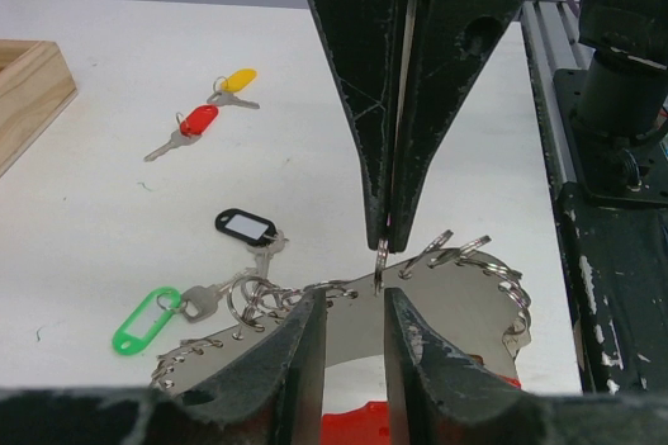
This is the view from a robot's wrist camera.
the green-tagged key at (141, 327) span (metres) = 0.048
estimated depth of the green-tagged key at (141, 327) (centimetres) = 28.5
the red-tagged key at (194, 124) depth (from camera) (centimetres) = 43.2
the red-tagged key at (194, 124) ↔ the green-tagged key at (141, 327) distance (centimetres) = 21.1
